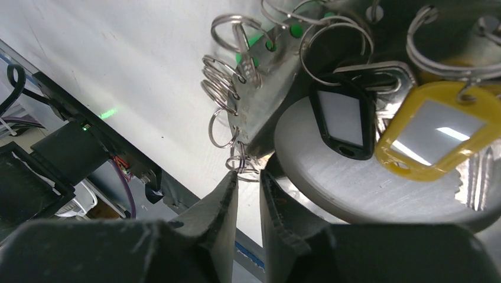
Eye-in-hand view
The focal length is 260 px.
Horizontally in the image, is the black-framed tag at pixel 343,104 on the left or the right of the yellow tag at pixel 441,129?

left

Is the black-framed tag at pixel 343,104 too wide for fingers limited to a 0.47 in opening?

yes

